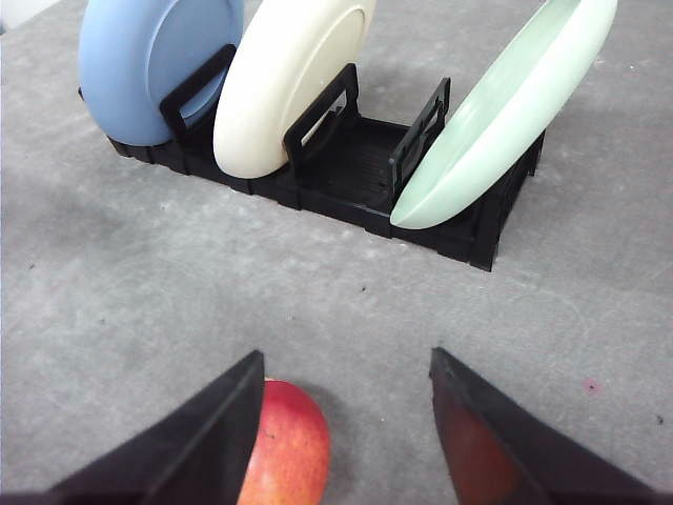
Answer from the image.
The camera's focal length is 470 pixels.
### Depth estimate for the point at (648, 67), please.
40.4cm

### Depth estimate for the point at (495, 361), please.
29.5cm

### Depth estimate for the point at (210, 304), please.
38.5cm

